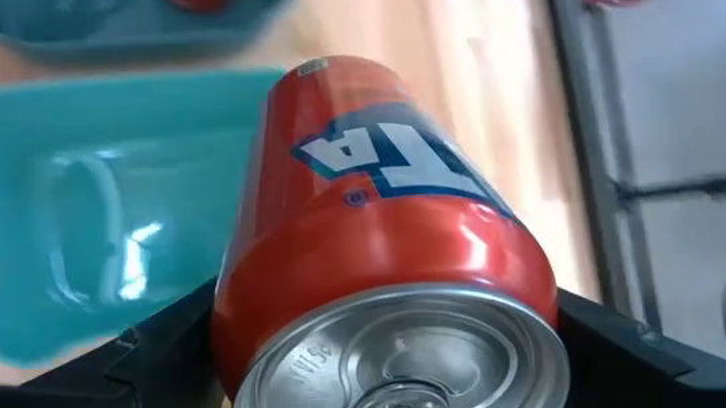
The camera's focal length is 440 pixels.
What's the horizontal offset of the red soda can at (375, 317) from the tool tip in this view? Measure in cm. Count right as positive. Answer: -0.6
